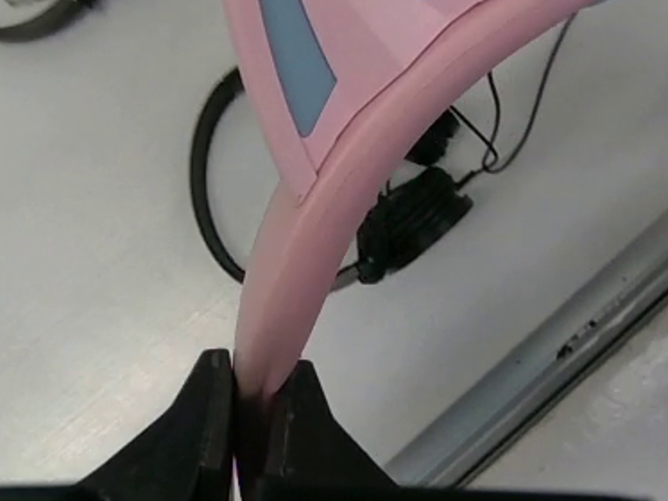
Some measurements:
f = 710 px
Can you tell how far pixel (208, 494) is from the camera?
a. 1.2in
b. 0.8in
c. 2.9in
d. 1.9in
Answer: c
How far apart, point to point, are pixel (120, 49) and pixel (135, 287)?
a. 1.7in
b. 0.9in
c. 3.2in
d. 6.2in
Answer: d
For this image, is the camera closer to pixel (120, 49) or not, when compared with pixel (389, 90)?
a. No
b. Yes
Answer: a
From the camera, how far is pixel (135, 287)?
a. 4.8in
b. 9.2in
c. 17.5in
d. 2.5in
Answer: c
